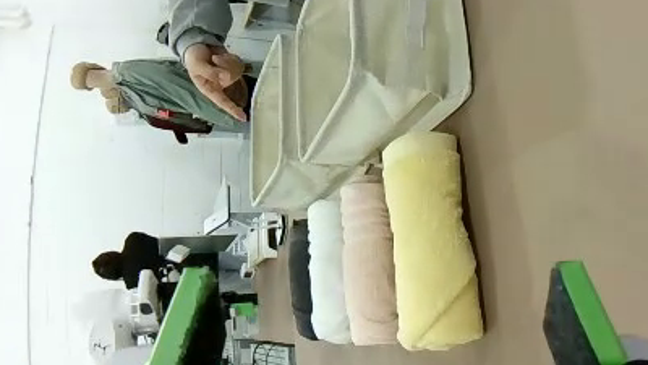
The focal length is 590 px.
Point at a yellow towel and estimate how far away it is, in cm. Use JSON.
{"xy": [434, 261], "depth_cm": 53.8}
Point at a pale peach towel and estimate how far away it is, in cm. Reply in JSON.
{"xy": [363, 203], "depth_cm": 72.5}
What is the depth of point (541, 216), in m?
0.475
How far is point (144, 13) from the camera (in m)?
5.334
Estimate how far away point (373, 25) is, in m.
0.566
